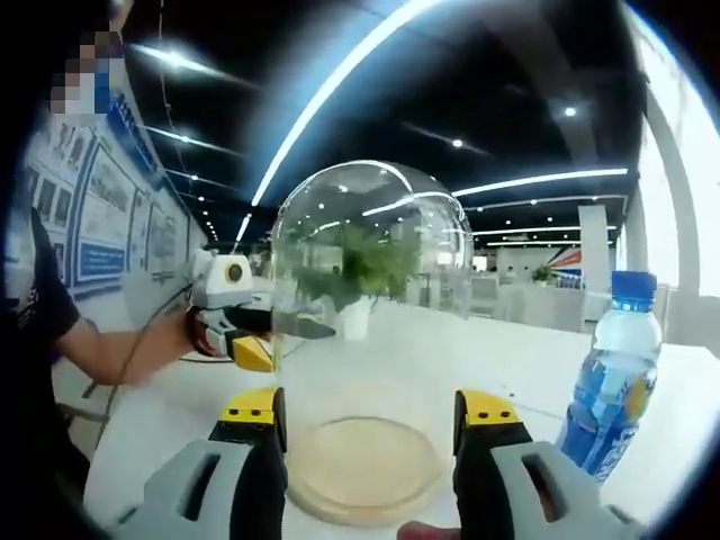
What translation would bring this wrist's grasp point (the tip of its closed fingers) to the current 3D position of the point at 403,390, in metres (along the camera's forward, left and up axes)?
(0.240, -0.046, -0.136)

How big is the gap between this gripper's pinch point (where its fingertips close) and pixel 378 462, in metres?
0.134

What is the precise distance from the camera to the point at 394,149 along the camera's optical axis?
303.6 centimetres

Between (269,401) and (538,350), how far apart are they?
66.4 centimetres

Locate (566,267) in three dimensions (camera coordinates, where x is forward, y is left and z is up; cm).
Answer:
(366.6, -403.1, 19.8)

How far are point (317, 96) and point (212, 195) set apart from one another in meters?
3.770

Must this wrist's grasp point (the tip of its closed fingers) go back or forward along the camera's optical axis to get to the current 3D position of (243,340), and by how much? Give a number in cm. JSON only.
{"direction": "forward", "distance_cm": 5.7}

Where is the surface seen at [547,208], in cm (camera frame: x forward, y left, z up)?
(367.2, -355.9, 136.5)

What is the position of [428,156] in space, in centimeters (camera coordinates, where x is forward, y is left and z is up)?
(311.2, -85.7, 175.3)

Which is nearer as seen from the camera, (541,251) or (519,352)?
(519,352)

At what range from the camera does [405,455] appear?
0.620ft

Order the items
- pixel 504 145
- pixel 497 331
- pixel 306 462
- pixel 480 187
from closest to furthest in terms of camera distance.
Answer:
1. pixel 306 462
2. pixel 497 331
3. pixel 504 145
4. pixel 480 187

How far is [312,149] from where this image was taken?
314.3cm

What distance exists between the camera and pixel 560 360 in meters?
0.407

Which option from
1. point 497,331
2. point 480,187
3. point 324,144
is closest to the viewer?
point 497,331

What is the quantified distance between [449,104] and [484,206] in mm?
2688

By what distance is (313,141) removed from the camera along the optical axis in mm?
2955

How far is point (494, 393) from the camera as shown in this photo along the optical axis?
1.076ft

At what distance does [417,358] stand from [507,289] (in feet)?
2.504

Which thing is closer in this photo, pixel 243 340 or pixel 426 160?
pixel 243 340

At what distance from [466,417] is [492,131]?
3.250 metres

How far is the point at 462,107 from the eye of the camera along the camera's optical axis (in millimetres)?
2028

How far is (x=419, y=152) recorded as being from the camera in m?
3.044

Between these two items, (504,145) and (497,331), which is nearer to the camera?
(497,331)

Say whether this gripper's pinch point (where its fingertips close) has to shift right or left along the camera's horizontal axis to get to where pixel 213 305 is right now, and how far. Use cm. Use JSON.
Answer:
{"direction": "left", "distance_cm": 19.7}

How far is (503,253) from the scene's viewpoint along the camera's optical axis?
14.860ft

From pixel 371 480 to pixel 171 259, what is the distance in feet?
16.458
